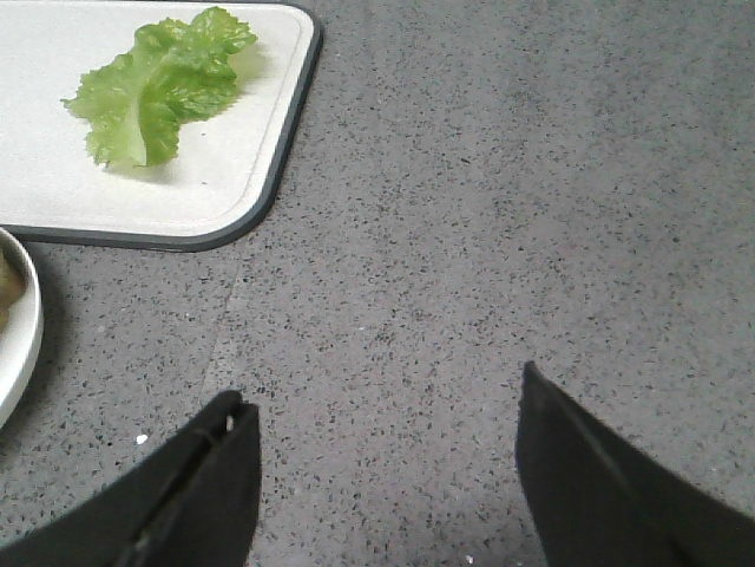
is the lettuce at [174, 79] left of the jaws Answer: yes
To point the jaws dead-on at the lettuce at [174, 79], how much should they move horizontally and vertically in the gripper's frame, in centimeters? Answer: Go 13.8 cm to the left and 5.3 cm up.
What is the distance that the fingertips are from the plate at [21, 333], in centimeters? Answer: Around 25.5 cm to the plate at [21, 333].
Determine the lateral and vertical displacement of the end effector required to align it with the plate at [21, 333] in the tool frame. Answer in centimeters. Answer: Aligning the claw with the plate at [21, 333] in the gripper frame takes 18.2 cm to the left and 6.3 cm down.
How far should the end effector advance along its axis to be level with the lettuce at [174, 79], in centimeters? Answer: Around 31.0 cm to go.
